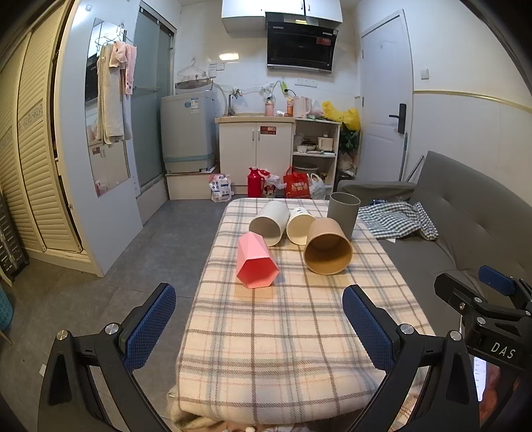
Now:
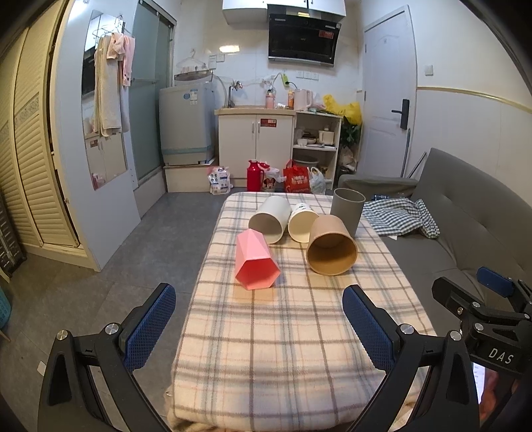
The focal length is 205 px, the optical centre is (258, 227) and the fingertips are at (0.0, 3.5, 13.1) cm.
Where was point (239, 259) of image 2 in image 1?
[240, 260]
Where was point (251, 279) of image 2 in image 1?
[252, 278]
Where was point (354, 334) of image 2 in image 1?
[351, 329]
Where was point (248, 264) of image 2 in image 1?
[249, 263]
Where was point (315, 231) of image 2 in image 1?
[311, 233]
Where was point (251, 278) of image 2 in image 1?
[252, 277]
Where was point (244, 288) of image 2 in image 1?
[245, 287]
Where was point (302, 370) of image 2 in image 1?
[302, 361]
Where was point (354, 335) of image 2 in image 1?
[351, 330]
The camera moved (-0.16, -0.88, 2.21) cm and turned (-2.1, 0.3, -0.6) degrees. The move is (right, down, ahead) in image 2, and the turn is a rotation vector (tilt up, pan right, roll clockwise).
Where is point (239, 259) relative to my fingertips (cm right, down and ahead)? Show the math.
In image 1: (240, 260)
Lens distortion: small
Without the rotation = (240, 260) rotated by (2.1, -0.3, 0.6) degrees = (239, 252)
Parallax in y = 252 - 259 = -7 px, too small to triangulate
Depth ~ 30.8 cm
Right of the camera = (x - centre x) * depth / focal length = (239 - 258) * 30.8 / 205 = -2.9 cm
Down from the camera = (y - centre y) * depth / focal length = (259 - 227) * 30.8 / 205 = 4.8 cm
From the fingertips = (right, down, depth) - fingertips = (-2.9, 4.8, 30.8) - (0.0, 3.5, 13.1) = (-2.9, 1.3, 17.7) cm
If I closed now, would that point be between the fingertips? no
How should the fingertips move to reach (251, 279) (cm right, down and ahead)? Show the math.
In image 1: (252, 278)
Lens distortion: small
Without the rotation = (252, 278) rotated by (2.1, -0.3, 0.6) degrees = (250, 270)
Parallax in y = 270 - 279 = -9 px, too small to triangulate
Depth ~ 30.6 cm
Right of the camera ~ -1.0 cm
Down from the camera ~ 8.0 cm
From the fingertips = (right, down, depth) - fingertips = (-1.0, 8.0, 30.6) - (0.0, 3.5, 13.1) = (-1.0, 4.5, 17.5) cm
If I closed now, would that point be between the fingertips? no
